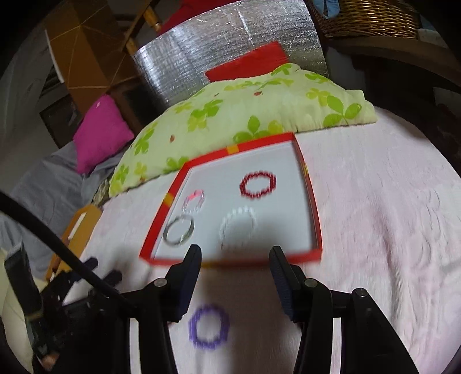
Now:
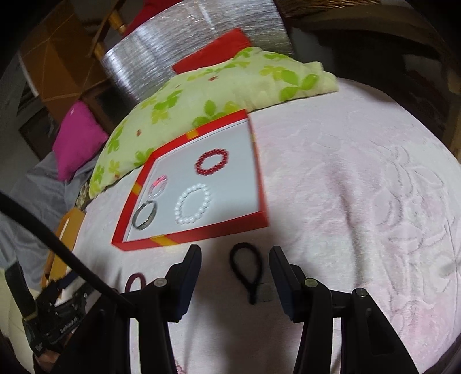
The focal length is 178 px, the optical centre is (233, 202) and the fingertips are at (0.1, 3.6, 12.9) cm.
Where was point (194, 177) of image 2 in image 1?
[239, 199]
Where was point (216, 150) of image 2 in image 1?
[262, 171]
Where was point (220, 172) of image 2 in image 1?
[269, 198]
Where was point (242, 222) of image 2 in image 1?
[297, 259]
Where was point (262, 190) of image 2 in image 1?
[318, 226]
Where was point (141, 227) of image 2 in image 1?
[174, 243]
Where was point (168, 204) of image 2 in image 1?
[208, 223]
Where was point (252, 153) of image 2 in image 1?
[303, 182]
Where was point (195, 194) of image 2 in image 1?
[242, 218]
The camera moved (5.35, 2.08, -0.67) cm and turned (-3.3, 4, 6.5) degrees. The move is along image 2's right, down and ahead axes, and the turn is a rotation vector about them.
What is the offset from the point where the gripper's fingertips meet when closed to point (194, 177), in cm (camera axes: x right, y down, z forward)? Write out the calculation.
Match in image 1: (239, 199)
Lens distortion: small
Without the rotation = (239, 199) rotated by (3.3, -4, -6.5) degrees = (226, 189)
Parallax in x = 226 - 194 = 32 px
Pixels from centre = 226 - 233 = -7 px
Depth = (focal length × move right - pixels from centre × move ahead) / parallax = (178 × 5.35 - (-7) × (-0.67)) / 32 = (952.3 - 4.69) / 32 = 947.61 / 32 = 29.6 cm
Right of the camera ≈ -6.7 cm
Down from the camera ≈ -4.2 cm
From the fingertips = (right, down, depth) - fingertips = (-6.7, -4.2, 29.6) - (0.1, 3.6, 12.9) = (-6.8, -7.8, 16.7) cm
Between the fingers? no
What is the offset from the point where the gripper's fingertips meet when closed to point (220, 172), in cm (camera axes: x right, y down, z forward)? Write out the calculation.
Match in image 1: (269, 198)
Lens distortion: small
Without the rotation = (269, 198) rotated by (3.3, -4, -6.5) degrees = (255, 185)
Parallax in x = 255 - 220 = 35 px
Pixels from centre = 255 - 233 = 22 px
Depth = (focal length × move right - pixels from centre × move ahead) / parallax = (178 × 5.35 - 22 × (-0.67)) / 35 = (952.3 - (-14.74)) / 35 = 967.04 / 35 = 27.6 cm
Right of the camera = (x - centre x) × depth / focal length = (220 - 233) × 27.6 / 178 = -2.0 cm
Down from the camera = (y - centre y) × depth / focal length = (172 - 202) × 27.6 / 178 = -4.7 cm
From the fingertips = (right, down, depth) - fingertips = (-2.0, -4.7, 27.6) - (0.1, 3.6, 12.9) = (-2.1, -8.3, 14.7) cm
Between the fingers? no
